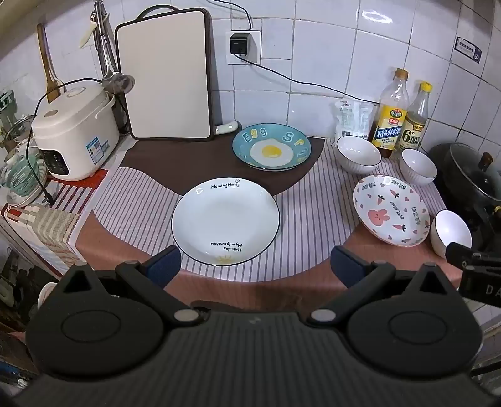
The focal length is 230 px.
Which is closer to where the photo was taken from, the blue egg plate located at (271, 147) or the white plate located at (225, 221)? I'd say the white plate.
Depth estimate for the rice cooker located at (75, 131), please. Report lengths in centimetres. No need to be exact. I'd say 45 centimetres.
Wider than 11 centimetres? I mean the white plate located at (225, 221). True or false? true
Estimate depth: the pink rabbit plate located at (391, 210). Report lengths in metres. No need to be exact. It's 0.47 metres away.
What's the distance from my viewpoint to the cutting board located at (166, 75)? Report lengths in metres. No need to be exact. 0.54 metres or so.
